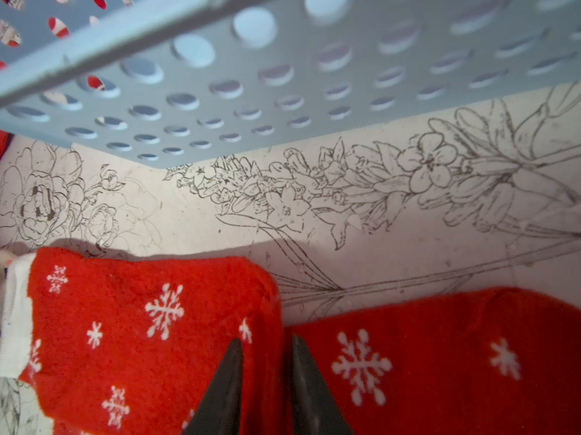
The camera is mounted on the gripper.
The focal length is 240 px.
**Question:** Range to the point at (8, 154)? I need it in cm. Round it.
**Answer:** 18 cm

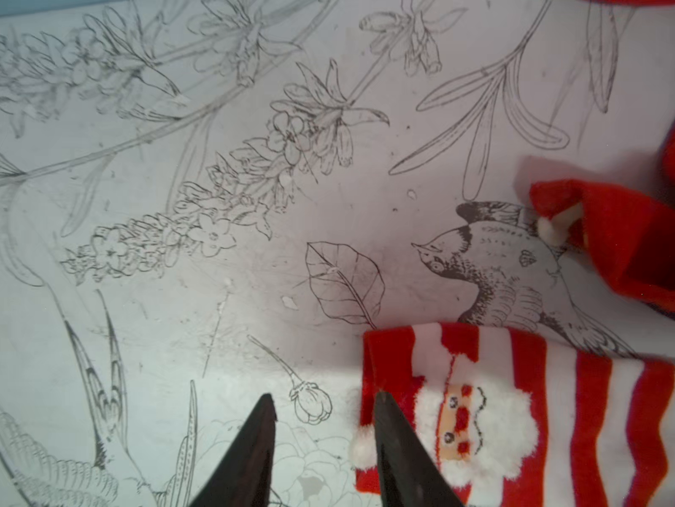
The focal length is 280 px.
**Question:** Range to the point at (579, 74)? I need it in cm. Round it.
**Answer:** 13 cm

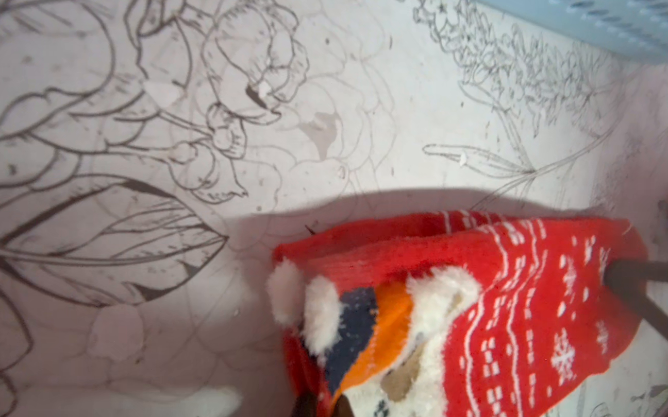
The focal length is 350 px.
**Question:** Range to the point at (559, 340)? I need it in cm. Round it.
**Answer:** 17 cm

